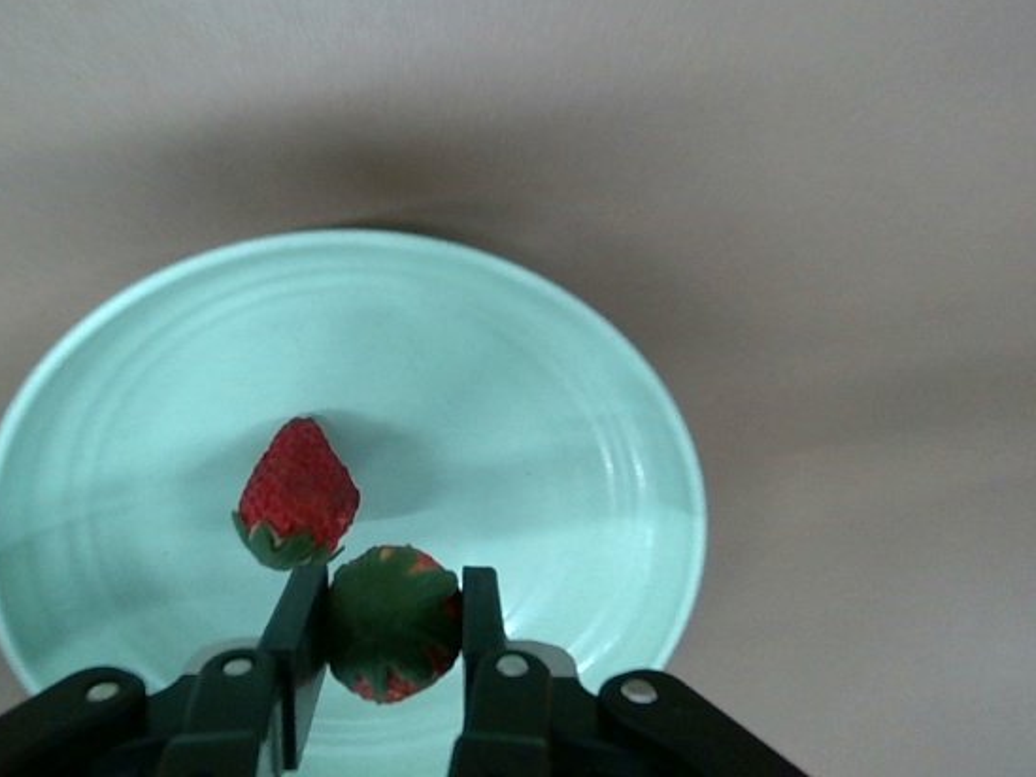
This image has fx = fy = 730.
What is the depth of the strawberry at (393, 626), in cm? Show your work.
Physical size ≈ 3.0 cm
Endpoints: (393, 545), (393, 702)
Size in pixels = 702 − 545 = 157 px
Depth = focal length × physical size ÷ size in pixels = 730 × 3.0 ÷ 157 = 13.9 cm
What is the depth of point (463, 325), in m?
0.198
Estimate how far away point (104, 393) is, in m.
0.193
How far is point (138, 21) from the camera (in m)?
0.172
